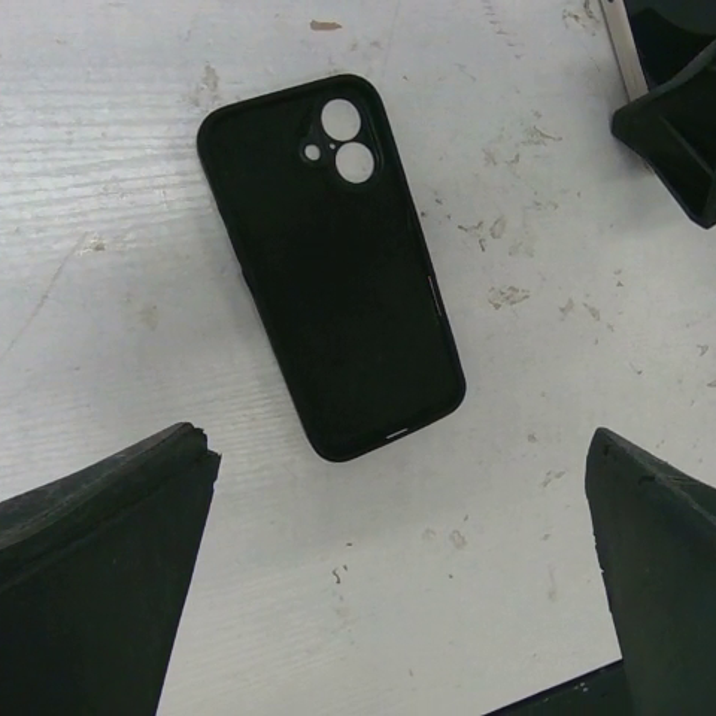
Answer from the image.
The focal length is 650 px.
Operator: Would moving the gripper 70 millimetres in its pointing direction leave it still before the black soft-rimmed phone case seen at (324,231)? Write 1 for yes and 0 for no.
Robot: 1
Operator: The black soft-rimmed phone case: left or right of the hand?
Robot: Left.
